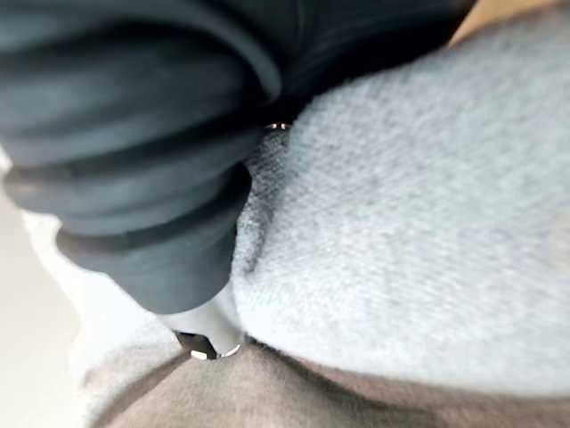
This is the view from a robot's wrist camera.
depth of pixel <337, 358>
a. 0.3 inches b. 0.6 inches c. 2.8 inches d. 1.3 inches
c

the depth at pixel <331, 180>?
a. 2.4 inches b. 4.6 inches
a

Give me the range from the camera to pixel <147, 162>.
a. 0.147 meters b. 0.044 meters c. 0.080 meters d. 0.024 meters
b

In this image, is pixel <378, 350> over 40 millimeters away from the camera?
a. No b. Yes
b

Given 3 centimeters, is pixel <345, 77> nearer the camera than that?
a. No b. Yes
a

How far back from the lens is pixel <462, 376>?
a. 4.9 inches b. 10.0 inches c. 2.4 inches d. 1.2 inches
c

